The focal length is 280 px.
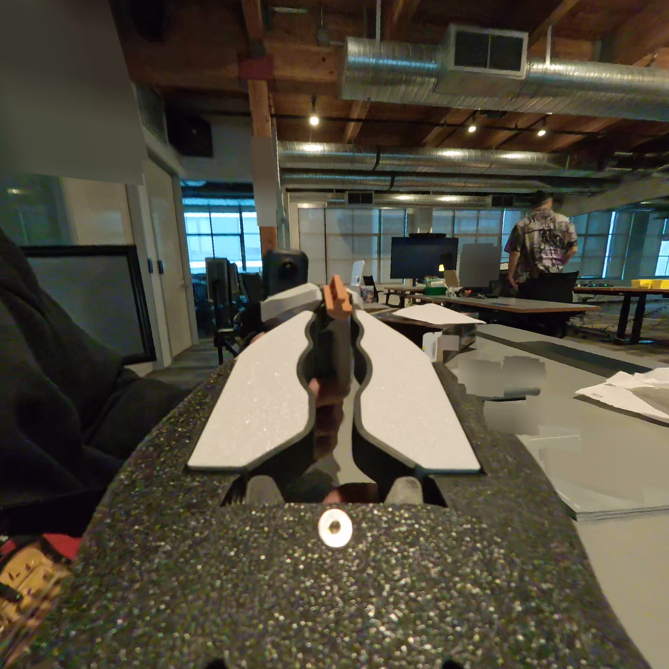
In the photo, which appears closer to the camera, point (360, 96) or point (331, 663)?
point (331, 663)

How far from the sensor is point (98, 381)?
31.5cm

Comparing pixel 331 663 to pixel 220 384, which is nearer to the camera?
pixel 331 663

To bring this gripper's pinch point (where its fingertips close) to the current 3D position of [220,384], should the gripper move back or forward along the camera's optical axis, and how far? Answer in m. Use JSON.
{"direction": "back", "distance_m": 0.060}

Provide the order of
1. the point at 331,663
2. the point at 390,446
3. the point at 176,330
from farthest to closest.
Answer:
the point at 176,330
the point at 390,446
the point at 331,663

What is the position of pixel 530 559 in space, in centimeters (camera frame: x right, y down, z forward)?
(3.4, 4.0, 4.9)

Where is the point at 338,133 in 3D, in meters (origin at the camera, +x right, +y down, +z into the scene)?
(0.068, -3.419, 4.786)

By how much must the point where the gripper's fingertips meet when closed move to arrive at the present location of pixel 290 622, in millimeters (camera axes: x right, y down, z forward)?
(-6, 50, -104)

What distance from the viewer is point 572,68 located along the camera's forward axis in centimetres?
246.7

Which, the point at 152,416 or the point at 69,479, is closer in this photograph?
the point at 69,479

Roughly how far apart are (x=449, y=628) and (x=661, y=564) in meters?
0.250

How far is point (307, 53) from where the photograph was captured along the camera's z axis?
106.91 inches

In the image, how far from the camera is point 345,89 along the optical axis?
245.4 cm

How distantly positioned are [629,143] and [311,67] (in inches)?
214.64

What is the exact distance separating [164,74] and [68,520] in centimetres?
381.9

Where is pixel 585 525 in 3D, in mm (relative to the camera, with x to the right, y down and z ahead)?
(180, 137, 201)

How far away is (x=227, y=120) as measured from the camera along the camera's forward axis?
390.7cm

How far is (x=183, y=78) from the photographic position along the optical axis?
8.836 ft

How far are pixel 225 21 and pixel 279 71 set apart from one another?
59.3cm

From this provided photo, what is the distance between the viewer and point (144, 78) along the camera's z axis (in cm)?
269.7

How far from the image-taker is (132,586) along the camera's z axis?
0.043 m

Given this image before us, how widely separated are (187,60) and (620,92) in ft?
13.290

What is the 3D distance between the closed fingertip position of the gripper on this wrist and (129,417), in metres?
0.308

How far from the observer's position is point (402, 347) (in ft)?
0.336

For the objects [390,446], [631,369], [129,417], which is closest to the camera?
[390,446]

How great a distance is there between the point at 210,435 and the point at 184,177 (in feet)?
16.036

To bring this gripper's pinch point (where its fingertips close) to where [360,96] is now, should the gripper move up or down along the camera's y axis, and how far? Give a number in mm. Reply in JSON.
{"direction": "up", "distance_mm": 2151}
